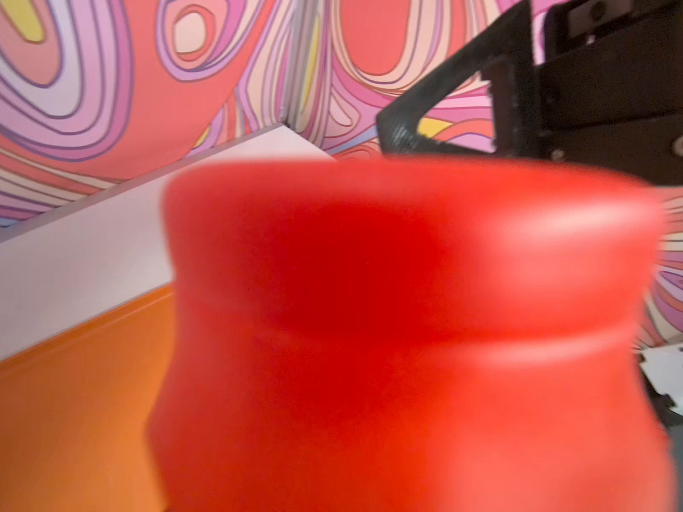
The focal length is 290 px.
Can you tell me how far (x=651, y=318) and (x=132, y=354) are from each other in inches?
36.43

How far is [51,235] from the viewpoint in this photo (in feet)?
1.270

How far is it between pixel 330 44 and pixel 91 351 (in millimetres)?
669

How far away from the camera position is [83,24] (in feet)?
1.170

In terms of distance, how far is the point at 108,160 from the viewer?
1.507ft

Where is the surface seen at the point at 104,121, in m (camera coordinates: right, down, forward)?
(-0.339, -0.182, 0.428)

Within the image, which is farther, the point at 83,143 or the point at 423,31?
the point at 423,31

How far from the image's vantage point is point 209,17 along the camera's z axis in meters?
0.473

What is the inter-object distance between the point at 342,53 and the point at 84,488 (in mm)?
745

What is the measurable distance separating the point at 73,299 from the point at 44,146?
0.197 m

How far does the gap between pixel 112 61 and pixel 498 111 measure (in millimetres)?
502

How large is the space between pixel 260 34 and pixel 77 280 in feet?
1.686

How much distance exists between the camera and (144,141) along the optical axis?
49.4 centimetres

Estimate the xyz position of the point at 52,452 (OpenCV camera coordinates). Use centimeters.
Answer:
(-24.9, 15.9, 26.5)

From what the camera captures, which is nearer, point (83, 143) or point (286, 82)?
point (83, 143)

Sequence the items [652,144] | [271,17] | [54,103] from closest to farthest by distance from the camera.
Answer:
[652,144], [54,103], [271,17]

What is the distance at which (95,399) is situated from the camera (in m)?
0.294

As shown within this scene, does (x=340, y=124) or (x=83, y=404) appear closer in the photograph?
(x=83, y=404)

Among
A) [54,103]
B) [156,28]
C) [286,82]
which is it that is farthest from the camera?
[286,82]

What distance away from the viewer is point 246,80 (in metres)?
0.605

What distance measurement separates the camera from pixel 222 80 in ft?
1.823

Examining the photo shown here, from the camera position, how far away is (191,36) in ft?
1.524

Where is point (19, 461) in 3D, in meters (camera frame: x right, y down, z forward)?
(-0.267, 0.160, 0.257)
